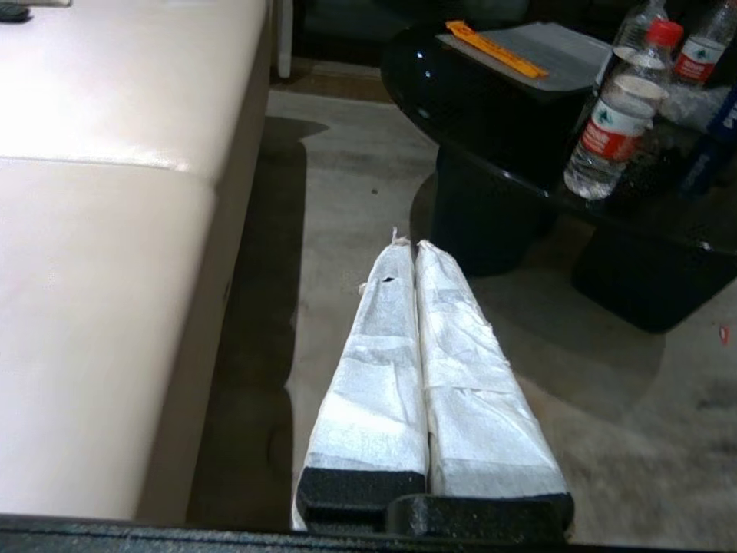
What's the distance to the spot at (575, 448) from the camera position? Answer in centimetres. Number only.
88.6
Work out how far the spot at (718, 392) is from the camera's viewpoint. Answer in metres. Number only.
1.028
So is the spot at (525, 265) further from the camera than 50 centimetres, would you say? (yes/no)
Yes
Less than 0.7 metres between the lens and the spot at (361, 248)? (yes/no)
No
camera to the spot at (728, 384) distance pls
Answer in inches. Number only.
41.3
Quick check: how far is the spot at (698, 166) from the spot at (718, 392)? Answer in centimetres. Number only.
51.0
